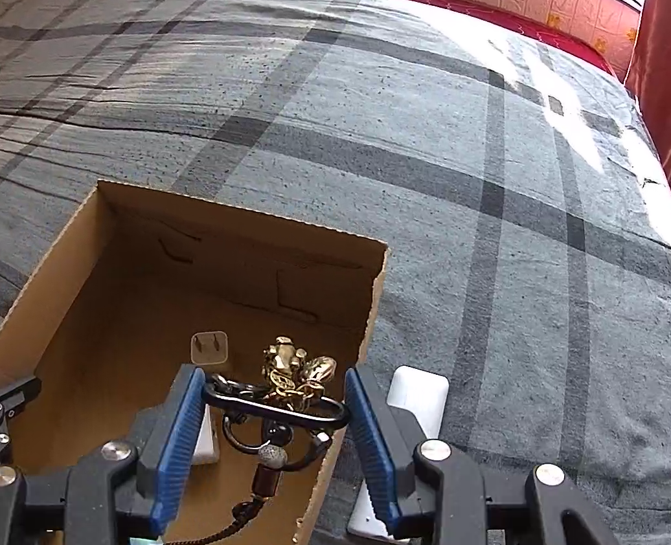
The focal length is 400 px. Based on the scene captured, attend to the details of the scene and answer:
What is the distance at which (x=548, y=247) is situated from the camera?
394 mm

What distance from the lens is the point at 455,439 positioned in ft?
0.922

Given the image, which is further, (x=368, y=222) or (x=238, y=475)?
(x=368, y=222)

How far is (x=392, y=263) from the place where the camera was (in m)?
0.362

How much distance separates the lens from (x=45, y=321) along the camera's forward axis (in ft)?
0.699

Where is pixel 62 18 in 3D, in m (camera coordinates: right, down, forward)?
(-0.661, -0.658, 0.679)

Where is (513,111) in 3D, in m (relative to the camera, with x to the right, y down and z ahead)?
(0.280, -0.241, 0.531)

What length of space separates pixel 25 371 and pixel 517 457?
0.366 meters

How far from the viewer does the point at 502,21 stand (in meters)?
0.853

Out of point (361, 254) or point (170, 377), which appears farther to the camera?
point (170, 377)

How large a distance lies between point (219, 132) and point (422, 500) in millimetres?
462

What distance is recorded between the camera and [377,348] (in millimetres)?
317

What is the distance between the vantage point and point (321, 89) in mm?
513

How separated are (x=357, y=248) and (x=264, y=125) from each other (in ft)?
0.960

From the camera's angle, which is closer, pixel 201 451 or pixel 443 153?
pixel 201 451

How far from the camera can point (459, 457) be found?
3.09 inches

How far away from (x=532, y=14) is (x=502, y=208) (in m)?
0.937
